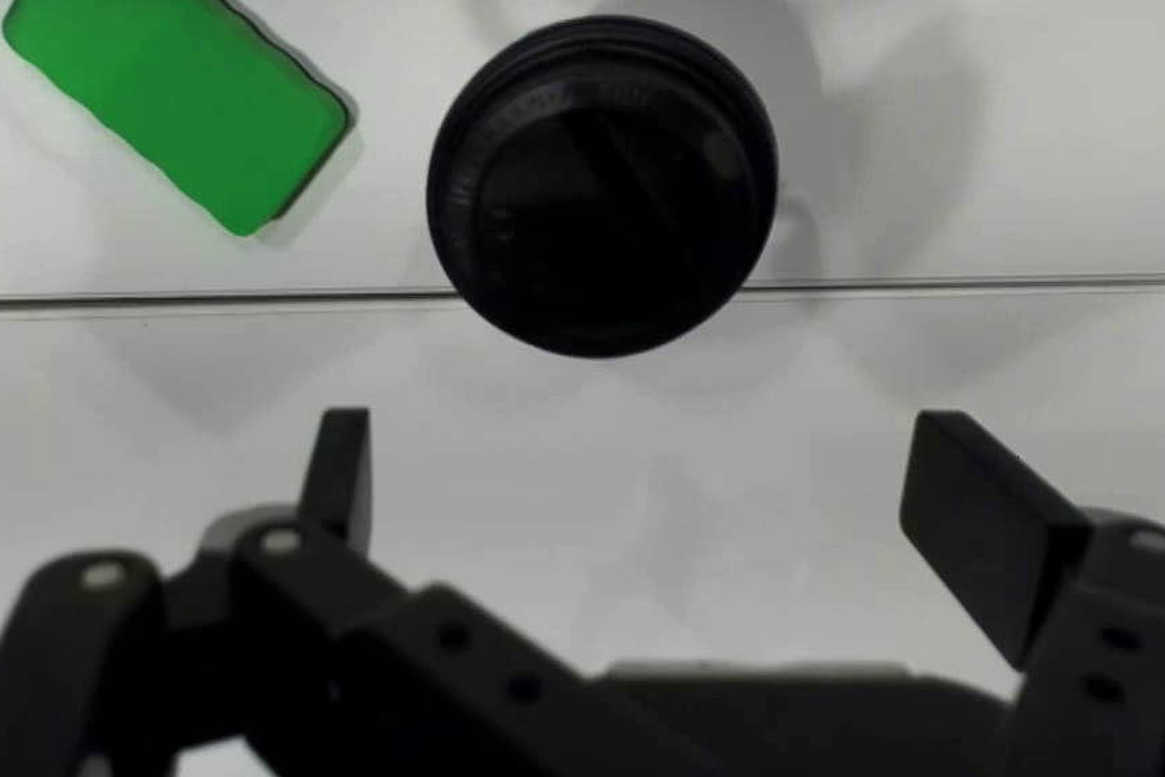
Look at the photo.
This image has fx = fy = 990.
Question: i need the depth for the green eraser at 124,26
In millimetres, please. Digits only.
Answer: 313

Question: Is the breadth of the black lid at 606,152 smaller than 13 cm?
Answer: Yes.

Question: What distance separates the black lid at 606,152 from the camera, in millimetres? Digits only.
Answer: 202

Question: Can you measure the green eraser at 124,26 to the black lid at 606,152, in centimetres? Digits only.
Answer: 18.4

